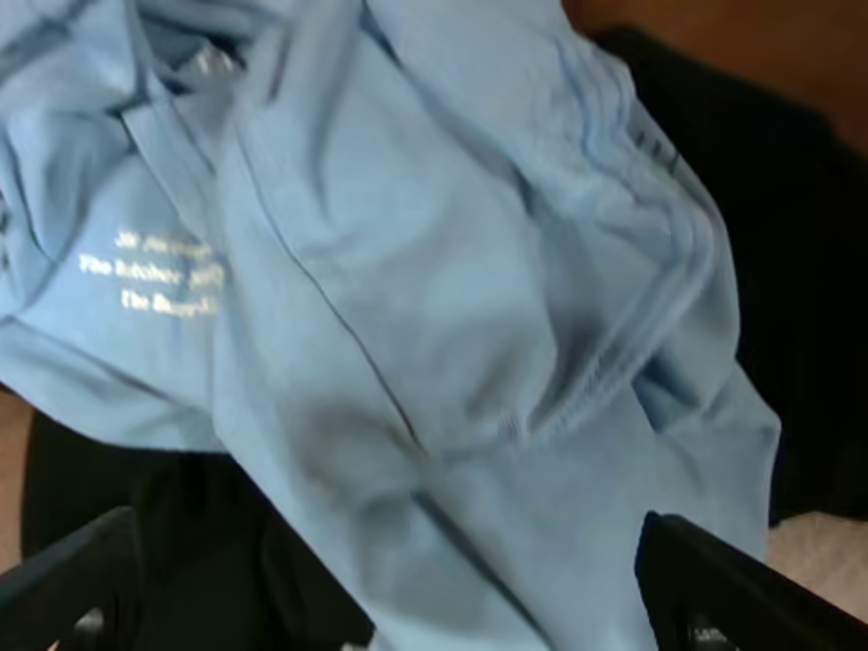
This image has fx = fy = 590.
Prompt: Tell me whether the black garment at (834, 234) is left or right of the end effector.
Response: right

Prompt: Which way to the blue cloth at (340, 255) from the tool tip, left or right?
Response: left

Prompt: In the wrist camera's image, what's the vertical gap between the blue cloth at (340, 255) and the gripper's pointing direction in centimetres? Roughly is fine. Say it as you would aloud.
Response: three centimetres up

